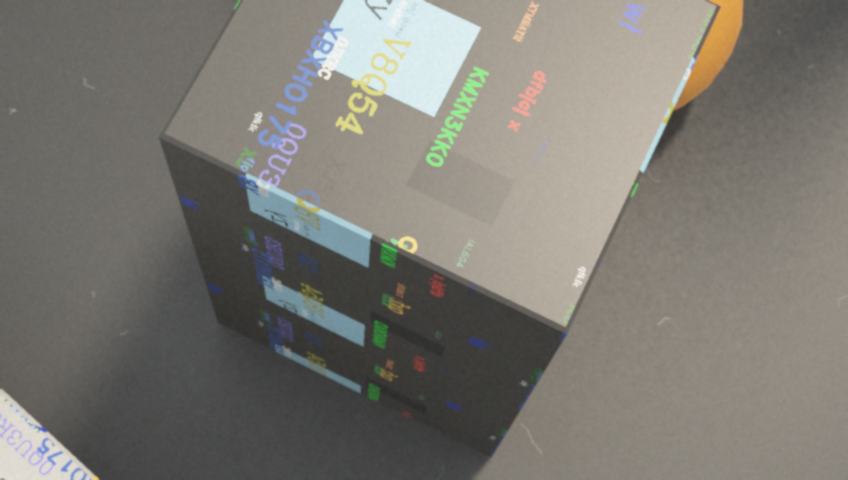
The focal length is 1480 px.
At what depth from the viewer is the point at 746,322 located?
38.0 cm

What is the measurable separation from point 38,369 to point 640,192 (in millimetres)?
161

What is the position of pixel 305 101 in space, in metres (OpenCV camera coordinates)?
(-0.020, -0.024, 0.252)

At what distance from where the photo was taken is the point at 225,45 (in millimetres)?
255

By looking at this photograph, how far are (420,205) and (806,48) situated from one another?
194 mm

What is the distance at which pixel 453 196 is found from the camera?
24.9cm

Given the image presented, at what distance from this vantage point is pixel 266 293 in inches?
12.49

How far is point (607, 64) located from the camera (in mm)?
257

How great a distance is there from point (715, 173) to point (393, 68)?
0.525ft

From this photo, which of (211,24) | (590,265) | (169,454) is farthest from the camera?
(211,24)

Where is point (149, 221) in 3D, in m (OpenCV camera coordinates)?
(-0.071, -0.005, 0.379)

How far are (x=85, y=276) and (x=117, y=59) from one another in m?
0.060

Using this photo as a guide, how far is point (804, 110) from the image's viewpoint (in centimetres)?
39.8

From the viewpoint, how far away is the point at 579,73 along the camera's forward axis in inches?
10.10

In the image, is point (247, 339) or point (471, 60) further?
point (247, 339)

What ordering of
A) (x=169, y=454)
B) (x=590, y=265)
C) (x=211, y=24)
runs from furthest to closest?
(x=211, y=24)
(x=169, y=454)
(x=590, y=265)

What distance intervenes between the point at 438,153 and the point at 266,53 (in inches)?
1.36

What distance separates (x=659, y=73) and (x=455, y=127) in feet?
0.123

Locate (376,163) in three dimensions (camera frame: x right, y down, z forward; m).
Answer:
(-0.008, -0.013, 0.250)

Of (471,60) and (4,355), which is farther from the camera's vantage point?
(4,355)

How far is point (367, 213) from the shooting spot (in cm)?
24.7

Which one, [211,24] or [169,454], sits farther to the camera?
[211,24]

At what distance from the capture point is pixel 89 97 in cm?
38.8
